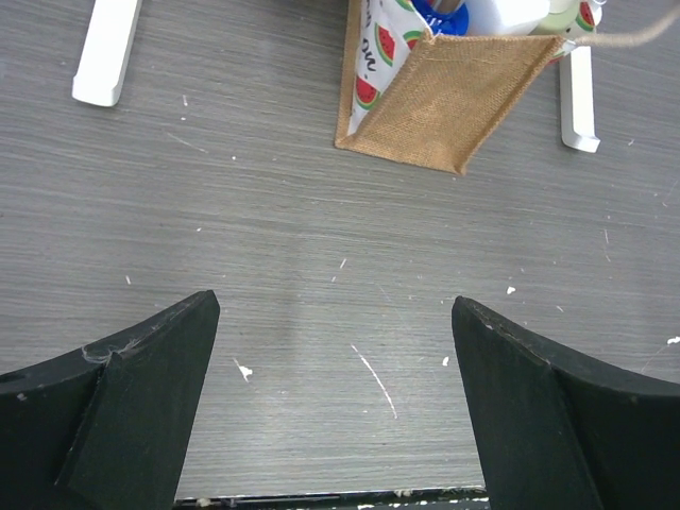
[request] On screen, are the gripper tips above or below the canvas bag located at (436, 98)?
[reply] Below.
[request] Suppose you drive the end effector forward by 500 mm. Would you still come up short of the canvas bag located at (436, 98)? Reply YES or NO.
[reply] NO.
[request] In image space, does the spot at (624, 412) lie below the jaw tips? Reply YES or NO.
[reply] YES.
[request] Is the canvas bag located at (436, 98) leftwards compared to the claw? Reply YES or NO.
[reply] NO.
